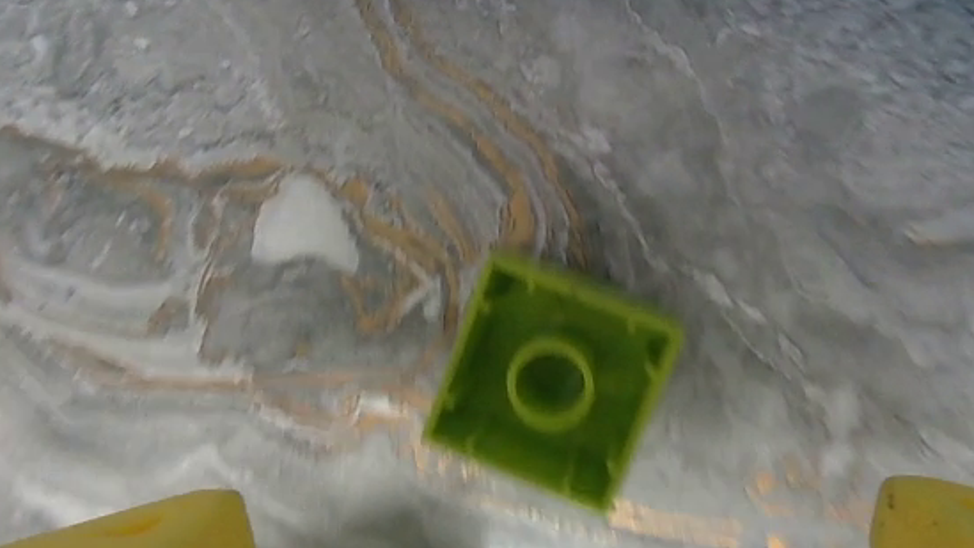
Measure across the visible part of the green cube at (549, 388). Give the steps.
True span: about 3.2 cm
Endpoints: (514, 474), (593, 282)
Span in pixels = sqrt((593 - 514)^2 + (474 - 282)^2) = 208 px
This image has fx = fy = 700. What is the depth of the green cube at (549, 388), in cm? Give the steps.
Distance from the camera = focal length * true span / span in pixels = 700 * 3.2 / 208 = 10.8 cm
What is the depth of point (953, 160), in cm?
11.7
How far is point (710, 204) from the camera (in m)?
0.12
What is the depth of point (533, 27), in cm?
12.4
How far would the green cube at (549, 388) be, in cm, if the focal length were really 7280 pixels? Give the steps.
Distance from the camera = focal length * true span / span in pixels = 7280 * 3.2 / 208 = 112.0 cm
